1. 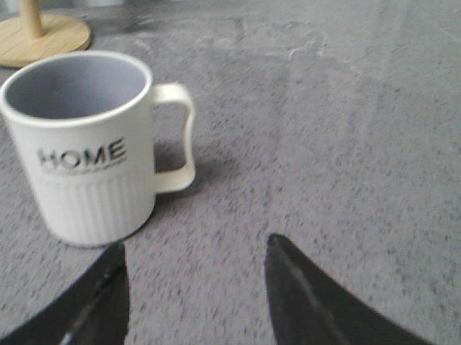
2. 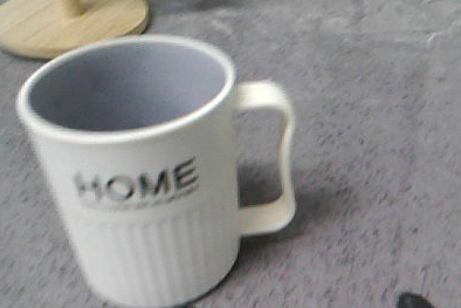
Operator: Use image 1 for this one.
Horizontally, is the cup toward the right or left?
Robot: Left
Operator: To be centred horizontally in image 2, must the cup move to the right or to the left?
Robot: Right
